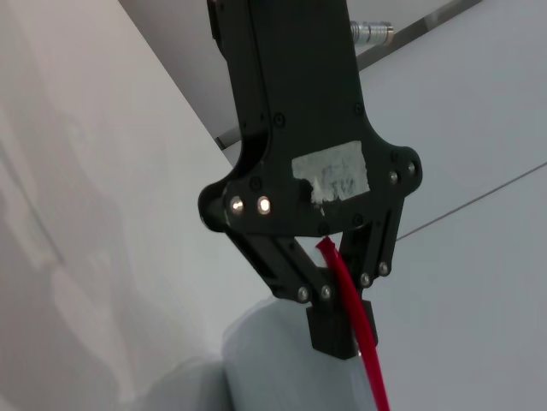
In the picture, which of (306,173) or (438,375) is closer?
(306,173)

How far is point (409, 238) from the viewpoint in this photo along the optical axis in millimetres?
717

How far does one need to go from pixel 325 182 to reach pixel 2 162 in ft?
0.624

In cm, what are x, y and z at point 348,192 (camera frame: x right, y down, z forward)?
(2.8, -0.6, 21.3)

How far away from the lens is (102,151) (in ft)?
1.328

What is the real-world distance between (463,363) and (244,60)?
49.2 centimetres

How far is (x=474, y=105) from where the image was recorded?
84.2 cm

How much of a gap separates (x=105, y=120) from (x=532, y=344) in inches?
19.32

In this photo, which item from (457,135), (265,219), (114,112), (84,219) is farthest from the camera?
(457,135)

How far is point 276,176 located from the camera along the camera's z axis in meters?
0.199

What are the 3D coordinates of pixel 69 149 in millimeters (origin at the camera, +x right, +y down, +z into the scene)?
(-145, -40, 361)

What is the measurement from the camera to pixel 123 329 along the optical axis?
0.307m

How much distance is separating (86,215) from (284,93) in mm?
190

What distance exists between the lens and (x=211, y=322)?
41.8cm

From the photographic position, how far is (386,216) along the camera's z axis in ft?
0.738

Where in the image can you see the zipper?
(372,369)

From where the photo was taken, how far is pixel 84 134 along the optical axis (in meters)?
0.391

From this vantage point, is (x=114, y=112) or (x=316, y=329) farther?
(x=114, y=112)
